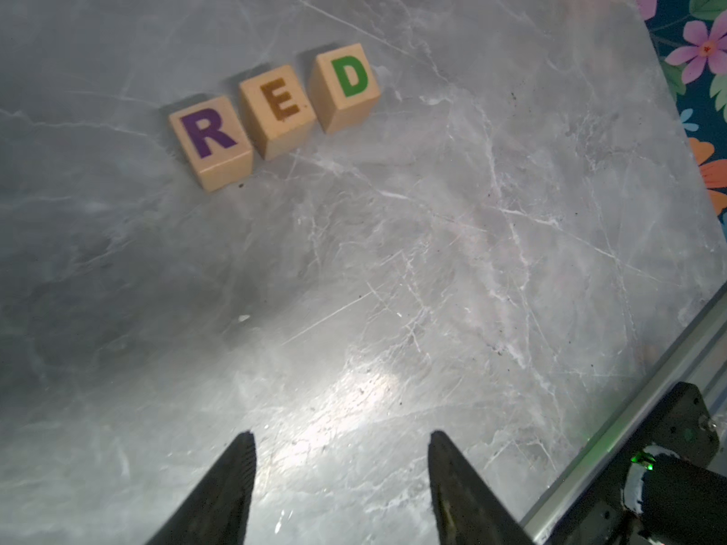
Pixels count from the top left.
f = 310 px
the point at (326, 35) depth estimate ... 20 centimetres
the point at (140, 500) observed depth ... 15 centimetres
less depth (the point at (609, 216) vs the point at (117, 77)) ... the point at (117, 77)
